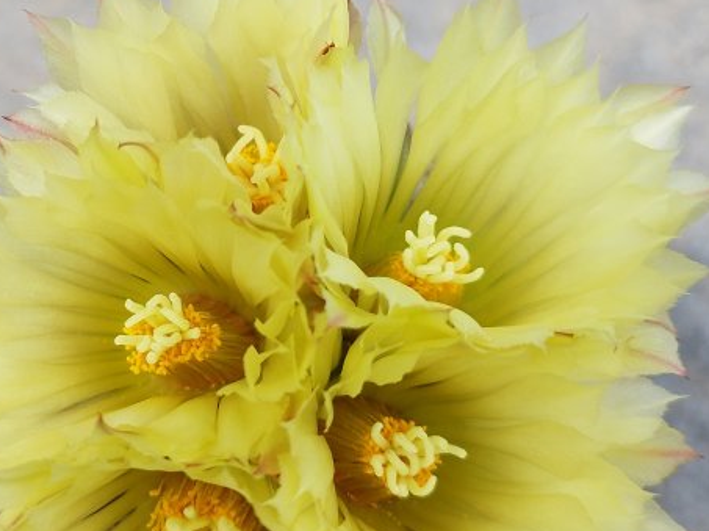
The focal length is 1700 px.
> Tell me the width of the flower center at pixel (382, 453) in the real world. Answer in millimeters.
I'd put it at 17 mm.
